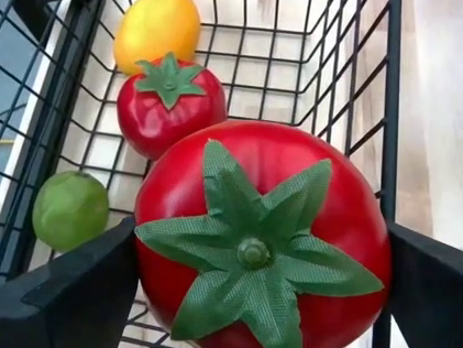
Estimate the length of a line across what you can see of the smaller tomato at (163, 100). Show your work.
True size ≈ 6.5 cm
Edge pixels: (119, 126), (211, 73)
Size in the image = √((211 - 119)² + (126 - 73)²) = 106 px
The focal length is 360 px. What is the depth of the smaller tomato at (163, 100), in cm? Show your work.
Distance = focal length · true size / size in the image = 360 · 6.5 / 106 = 22.1 cm
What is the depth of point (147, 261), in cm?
8.7
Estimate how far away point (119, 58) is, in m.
0.249
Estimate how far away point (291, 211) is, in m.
0.074
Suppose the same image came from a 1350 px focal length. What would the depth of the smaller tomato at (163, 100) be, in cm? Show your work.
Distance = focal length · true size / size in the image = 1350 · 6.5 / 106 = 82.8 cm
